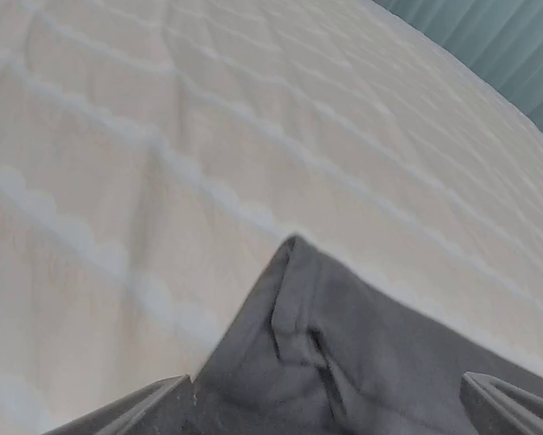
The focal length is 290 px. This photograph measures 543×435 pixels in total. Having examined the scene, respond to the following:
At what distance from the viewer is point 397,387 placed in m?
0.14

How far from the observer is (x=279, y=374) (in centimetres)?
13.3

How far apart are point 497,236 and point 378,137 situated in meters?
0.18

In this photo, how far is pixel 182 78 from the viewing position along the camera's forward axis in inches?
9.28

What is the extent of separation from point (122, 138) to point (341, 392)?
0.20 m

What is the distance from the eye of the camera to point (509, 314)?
0.21m

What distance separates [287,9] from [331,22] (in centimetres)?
10.0

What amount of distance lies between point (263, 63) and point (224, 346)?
0.894ft

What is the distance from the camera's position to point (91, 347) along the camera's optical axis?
0.370ft

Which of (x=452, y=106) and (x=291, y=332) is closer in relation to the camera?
(x=291, y=332)

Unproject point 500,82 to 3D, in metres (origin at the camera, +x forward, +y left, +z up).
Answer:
(1.139, -1.117, 0.709)

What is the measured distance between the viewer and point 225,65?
10.53 inches

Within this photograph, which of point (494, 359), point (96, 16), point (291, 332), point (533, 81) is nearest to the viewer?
point (291, 332)

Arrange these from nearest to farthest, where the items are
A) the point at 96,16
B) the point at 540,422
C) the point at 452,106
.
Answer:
the point at 540,422 < the point at 96,16 < the point at 452,106

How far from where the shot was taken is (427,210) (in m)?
0.25

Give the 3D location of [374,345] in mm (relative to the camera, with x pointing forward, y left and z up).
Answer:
(152, -57, -73)

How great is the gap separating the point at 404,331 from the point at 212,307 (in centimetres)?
11.7

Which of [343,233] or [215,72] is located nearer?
[343,233]

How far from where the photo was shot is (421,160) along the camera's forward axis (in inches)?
11.78

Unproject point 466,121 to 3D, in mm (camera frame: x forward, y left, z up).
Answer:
(463, -355, 187)

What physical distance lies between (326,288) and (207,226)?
78mm

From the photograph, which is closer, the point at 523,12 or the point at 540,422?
the point at 540,422

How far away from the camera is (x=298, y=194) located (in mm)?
204
